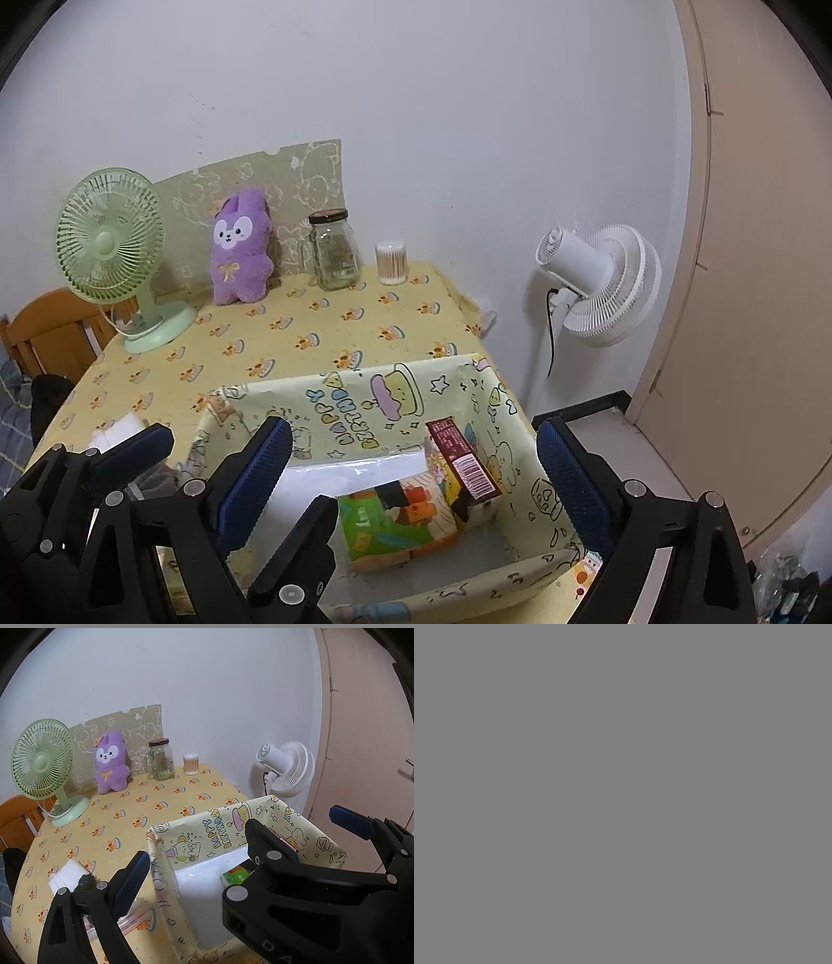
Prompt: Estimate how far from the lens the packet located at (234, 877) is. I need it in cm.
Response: Depth: 19.1 centimeters.

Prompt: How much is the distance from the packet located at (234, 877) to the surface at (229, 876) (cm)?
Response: ~0.7 centimeters

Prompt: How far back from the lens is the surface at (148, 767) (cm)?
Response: About 61.1 centimeters.

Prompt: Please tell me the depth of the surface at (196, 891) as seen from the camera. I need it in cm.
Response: Approximately 19.6 centimeters.

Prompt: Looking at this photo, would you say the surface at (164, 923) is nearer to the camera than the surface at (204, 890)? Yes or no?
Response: yes

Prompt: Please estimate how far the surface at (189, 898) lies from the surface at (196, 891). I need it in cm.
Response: Approximately 1.4 centimeters.

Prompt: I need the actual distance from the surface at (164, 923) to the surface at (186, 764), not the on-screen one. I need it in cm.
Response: That's roughly 52.6 centimeters.

